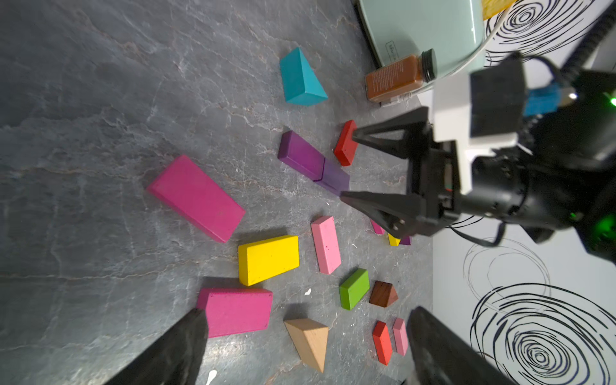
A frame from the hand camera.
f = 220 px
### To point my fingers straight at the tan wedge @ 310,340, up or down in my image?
down

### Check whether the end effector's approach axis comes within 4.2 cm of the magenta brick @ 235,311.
no

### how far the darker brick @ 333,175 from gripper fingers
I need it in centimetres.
19.6

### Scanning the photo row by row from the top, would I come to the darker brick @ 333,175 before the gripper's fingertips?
yes

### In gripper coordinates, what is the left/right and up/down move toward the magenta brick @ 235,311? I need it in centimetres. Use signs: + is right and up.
(-5.4, -6.1)

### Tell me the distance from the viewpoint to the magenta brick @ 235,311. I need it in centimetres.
16.5

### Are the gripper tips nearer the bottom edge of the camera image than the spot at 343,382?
no

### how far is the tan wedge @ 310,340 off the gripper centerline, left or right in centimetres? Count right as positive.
0.5

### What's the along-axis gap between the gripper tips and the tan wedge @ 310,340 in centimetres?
6.2

